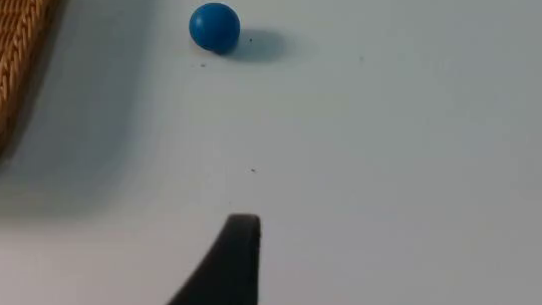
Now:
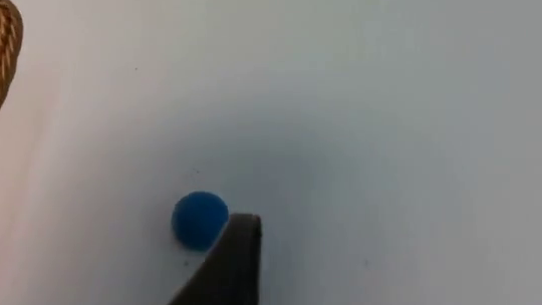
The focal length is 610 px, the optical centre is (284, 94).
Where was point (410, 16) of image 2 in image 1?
out of view
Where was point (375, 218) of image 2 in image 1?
[370, 30]
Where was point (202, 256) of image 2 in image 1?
[212, 60]
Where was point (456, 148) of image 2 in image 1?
out of view
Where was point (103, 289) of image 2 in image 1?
[123, 84]
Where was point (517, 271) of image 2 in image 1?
[500, 60]
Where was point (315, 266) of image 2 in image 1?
[316, 64]
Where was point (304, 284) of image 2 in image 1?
[306, 76]
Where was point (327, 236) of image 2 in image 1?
[326, 43]
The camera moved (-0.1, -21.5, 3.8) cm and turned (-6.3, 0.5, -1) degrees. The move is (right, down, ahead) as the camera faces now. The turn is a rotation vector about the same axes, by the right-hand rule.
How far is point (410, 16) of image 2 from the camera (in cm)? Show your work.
Match in image 1: out of view, so can't triangulate
Estimated depth ≈ 62.5 cm
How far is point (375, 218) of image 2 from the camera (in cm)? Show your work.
Match in image 1: (370, 30)
Lens distortion: small
With the camera's turn undone = (370, 30) rotated by (6.3, -0.5, 1) degrees = (368, -37)
Disparity in y = -37 − 218 = -255 px
Pixels from centre = -37 − 94 = -131 px
Depth = (focal length × move down − pixels from centre × move ahead) / disparity = (610 × (-21.5) − (-131) × 3.8) / (-255) = (-13115 − (-497.8)) / (-255) = -12617.2 / (-255) = 49.5 cm
